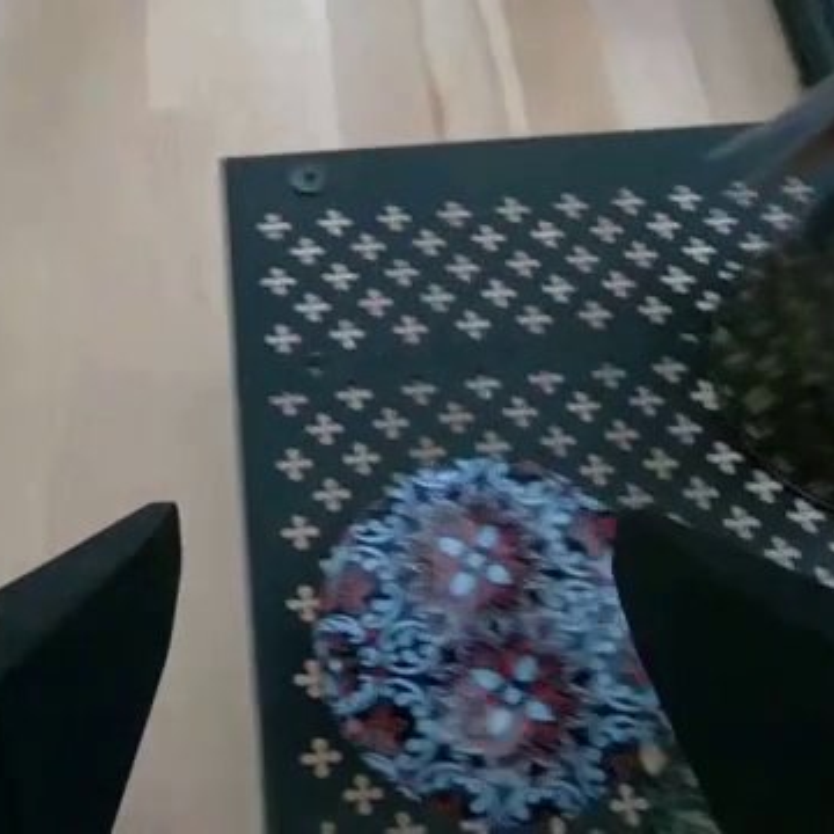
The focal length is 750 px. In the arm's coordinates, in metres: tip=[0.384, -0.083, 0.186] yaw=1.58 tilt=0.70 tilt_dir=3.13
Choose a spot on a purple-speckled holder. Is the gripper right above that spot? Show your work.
Purple-speckled holder: pixel (489, 638)
Where the gripper would land: (393, 566)
Error right in the image ≈ 0.016 m
Error up in the image ≈ -0.012 m
Image right, in the arm's axes = (cos(yaw), sin(yaw)) = (cos(1.58), sin(1.58)) = (-0.009, 1.000)
Image up, in the arm's axes = (-sin(yaw), cos(yaw)) = (-1.000, -0.009)
Move = error right × image right + error up × image up = 0.016 × (-0.009, 1.000) + (-0.012) × (-1.000, -0.009) = (0.012, 0.016) m
New position = tip + move = (0.384, -0.083) + (0.012, 0.016) = (0.396, -0.067) m
Length of the move = √(0.012² + 0.016²) = 0.02000 m
Lined up (within 0.02 m)? 0.02000 ≥ 0.02, so no
